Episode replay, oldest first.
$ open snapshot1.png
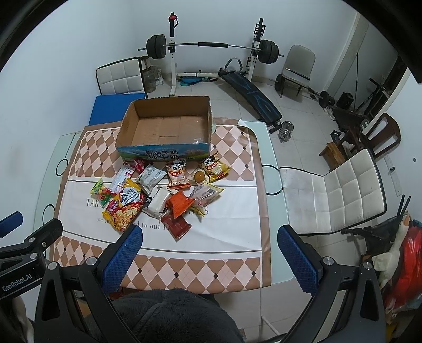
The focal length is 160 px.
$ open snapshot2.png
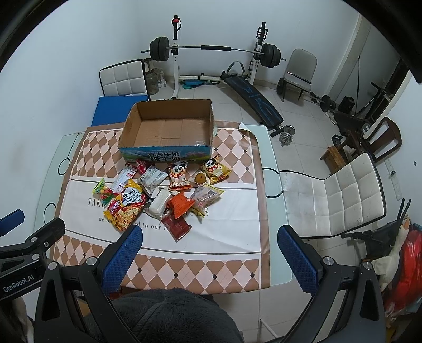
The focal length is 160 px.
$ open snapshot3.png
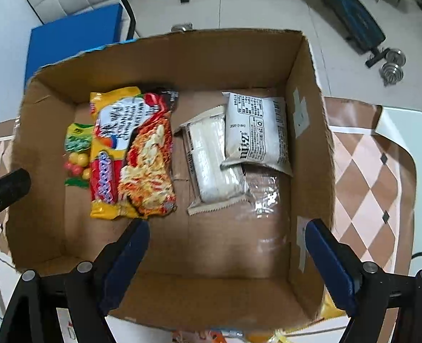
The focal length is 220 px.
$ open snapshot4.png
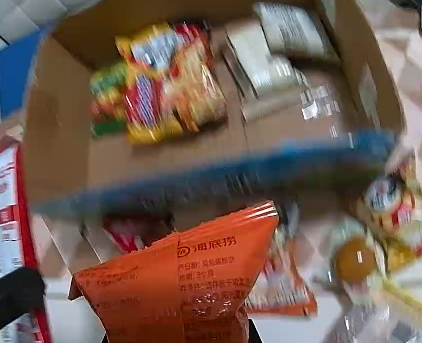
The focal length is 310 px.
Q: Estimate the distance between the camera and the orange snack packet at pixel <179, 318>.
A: 7.9 centimeters
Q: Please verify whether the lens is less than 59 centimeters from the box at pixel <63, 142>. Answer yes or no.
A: yes
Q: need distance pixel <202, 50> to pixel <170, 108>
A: 8.7 centimeters
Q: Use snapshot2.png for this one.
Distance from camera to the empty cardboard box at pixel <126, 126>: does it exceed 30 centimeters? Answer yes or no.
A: yes
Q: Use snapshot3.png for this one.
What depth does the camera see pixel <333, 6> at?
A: 103.8 centimeters
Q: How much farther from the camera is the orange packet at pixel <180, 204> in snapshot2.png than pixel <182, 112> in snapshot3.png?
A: 21.6 centimeters
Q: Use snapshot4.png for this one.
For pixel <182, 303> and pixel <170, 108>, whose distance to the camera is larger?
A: pixel <170, 108>
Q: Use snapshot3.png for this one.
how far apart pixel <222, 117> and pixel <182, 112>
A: 6.6 centimeters
